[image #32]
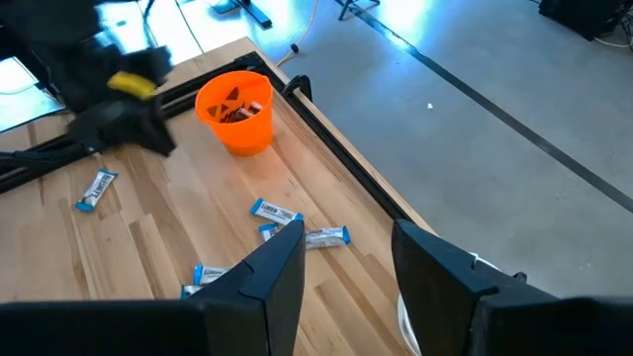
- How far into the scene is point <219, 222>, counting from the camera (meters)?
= 0.591
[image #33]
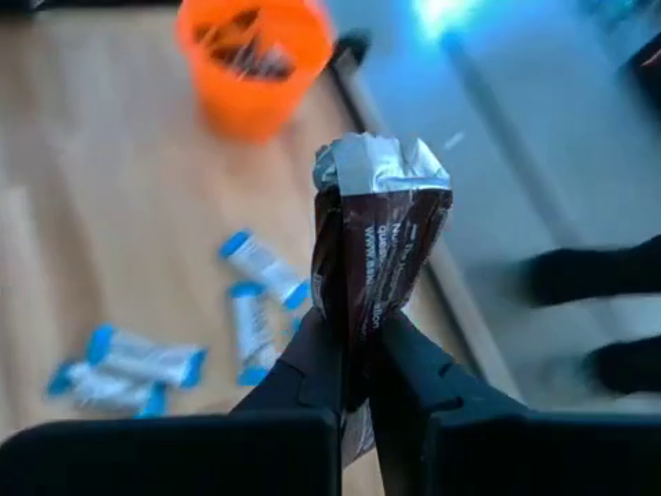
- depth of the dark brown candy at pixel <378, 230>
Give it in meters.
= 0.082
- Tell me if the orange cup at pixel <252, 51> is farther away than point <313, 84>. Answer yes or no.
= No.
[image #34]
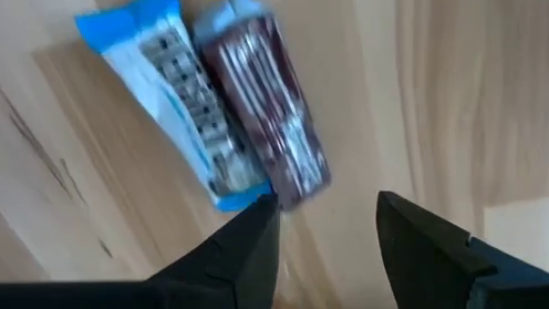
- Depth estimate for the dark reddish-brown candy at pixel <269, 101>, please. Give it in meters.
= 0.128
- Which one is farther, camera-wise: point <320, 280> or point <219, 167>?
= point <320, 280>
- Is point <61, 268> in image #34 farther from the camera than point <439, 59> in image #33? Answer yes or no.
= No.
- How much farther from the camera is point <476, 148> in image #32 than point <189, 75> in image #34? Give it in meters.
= 1.613
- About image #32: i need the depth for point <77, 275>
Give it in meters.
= 0.544
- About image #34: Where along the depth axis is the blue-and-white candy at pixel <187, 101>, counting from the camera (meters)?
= 0.130
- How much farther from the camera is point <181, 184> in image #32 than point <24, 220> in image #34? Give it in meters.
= 0.462
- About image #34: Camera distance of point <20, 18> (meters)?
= 0.133
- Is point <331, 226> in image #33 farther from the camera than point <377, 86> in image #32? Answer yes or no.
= No.
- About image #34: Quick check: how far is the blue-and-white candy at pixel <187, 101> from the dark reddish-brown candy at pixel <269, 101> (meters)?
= 0.029
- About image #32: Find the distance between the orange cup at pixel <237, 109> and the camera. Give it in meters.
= 0.688
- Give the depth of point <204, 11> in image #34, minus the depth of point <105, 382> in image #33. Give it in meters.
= -0.229
